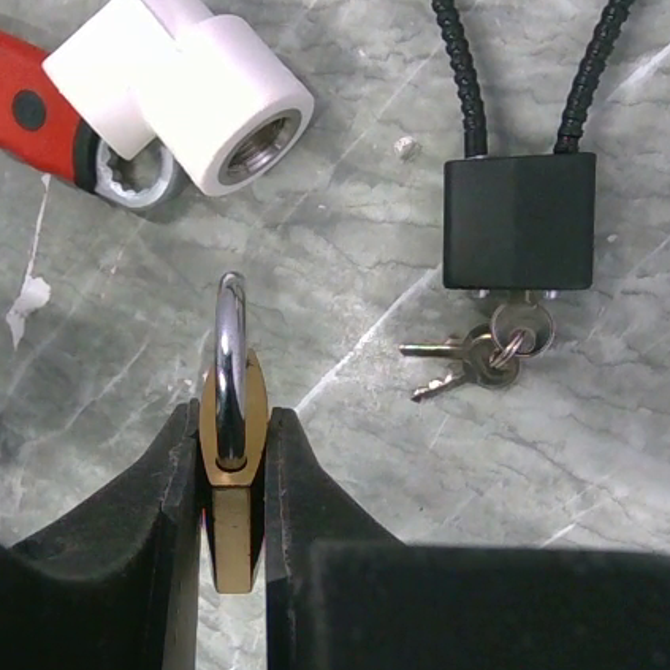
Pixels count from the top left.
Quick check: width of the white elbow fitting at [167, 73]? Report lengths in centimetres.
5.9
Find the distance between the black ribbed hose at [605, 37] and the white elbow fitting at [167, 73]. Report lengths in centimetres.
10.1
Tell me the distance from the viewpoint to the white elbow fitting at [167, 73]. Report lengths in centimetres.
17.0
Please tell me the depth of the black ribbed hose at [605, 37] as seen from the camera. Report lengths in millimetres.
150
